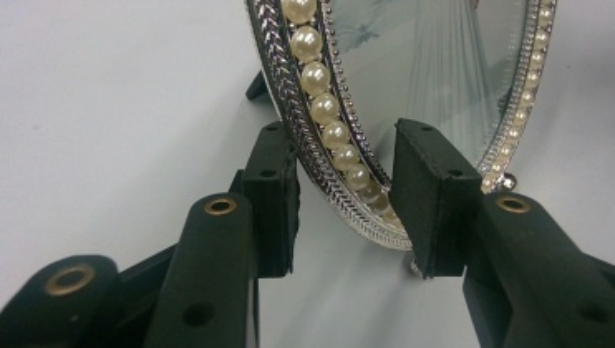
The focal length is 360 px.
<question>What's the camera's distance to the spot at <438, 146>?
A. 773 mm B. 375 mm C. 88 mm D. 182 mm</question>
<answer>C</answer>
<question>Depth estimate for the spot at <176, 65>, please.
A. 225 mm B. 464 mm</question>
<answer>A</answer>
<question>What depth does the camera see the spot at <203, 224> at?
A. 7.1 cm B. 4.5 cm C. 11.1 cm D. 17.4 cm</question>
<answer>A</answer>
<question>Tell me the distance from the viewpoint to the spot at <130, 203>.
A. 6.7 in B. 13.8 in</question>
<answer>A</answer>
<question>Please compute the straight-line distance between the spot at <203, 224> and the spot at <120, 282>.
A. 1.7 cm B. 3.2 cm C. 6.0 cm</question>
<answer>A</answer>
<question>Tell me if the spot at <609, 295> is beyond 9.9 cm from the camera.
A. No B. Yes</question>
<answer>A</answer>
